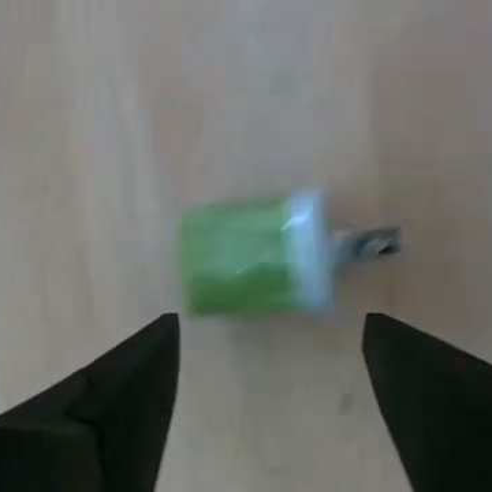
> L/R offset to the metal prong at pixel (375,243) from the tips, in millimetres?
It's 28 millimetres to the right.
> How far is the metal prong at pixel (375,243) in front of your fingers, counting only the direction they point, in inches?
Estimated 0.5 inches.
